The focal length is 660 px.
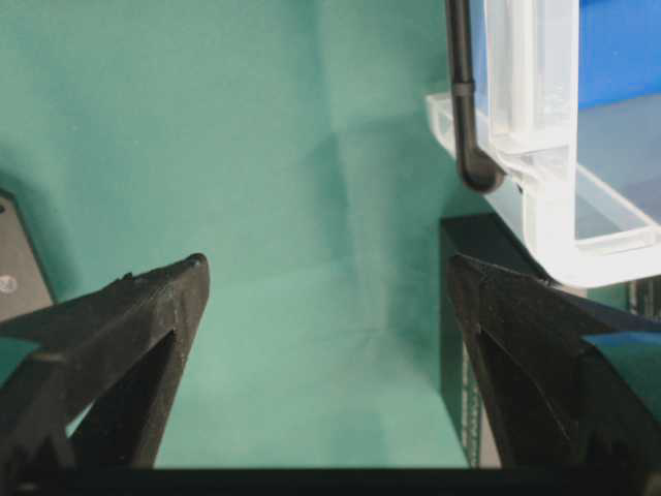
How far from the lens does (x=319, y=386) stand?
0.453 metres

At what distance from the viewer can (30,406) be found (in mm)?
89

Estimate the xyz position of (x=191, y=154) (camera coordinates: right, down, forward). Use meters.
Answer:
(-0.071, -0.049, 0.366)

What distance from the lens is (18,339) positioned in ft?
0.335

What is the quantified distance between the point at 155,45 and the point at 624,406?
30.5cm

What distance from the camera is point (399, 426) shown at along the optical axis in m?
0.479

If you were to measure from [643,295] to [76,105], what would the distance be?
36.4cm

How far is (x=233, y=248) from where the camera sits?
0.396m

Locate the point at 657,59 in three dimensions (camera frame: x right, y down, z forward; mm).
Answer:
(187, -101, 361)

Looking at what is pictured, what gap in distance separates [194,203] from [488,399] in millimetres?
272

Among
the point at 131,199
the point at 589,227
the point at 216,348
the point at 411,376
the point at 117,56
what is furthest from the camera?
the point at 411,376

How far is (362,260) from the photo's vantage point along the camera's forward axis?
41.2 cm

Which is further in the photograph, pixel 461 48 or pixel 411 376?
pixel 411 376

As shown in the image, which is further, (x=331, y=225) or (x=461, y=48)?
(x=331, y=225)

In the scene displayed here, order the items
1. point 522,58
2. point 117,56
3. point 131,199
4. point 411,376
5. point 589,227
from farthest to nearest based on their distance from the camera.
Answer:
point 411,376 → point 131,199 → point 117,56 → point 589,227 → point 522,58

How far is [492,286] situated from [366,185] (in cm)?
26.2

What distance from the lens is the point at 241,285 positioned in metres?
0.408

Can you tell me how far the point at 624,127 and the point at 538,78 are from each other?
207 mm

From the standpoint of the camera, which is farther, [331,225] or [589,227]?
[331,225]

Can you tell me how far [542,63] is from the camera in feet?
0.676

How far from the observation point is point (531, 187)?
0.231 metres

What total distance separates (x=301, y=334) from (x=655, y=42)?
269mm

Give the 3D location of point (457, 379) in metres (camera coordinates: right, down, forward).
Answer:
(0.086, 0.086, 0.412)
